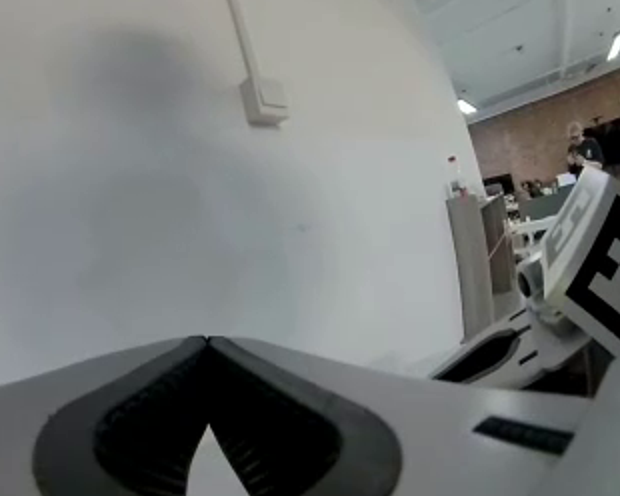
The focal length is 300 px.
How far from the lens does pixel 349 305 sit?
2.377ft

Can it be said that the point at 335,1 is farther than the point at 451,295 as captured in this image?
No

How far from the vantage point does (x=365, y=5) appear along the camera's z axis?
110.5 cm

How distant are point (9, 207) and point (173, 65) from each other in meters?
0.359

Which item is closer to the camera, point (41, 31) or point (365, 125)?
point (41, 31)

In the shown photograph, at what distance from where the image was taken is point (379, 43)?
1105 millimetres

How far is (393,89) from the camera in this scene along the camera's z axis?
109.7 cm

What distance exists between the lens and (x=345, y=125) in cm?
79.5

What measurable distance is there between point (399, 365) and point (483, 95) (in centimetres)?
531.6

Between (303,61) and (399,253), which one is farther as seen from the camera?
(399,253)

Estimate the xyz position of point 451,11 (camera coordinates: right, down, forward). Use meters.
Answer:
(1.428, -2.001, 2.270)

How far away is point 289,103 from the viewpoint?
0.634 meters

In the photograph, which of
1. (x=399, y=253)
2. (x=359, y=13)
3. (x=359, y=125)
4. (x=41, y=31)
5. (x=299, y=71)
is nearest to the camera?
(x=41, y=31)

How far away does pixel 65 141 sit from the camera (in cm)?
29.3

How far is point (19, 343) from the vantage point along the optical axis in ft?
0.830

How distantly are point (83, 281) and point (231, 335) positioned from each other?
248 millimetres

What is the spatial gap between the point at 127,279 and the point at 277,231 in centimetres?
29.1

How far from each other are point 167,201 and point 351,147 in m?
0.544

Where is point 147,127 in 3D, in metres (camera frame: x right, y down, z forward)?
(-0.241, -0.183, 0.385)

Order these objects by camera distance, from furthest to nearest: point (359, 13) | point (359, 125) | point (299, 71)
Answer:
point (359, 13)
point (359, 125)
point (299, 71)

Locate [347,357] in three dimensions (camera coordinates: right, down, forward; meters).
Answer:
(0.089, 0.245, 0.709)

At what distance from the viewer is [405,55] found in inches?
51.55

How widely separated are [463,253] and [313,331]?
3.027 ft
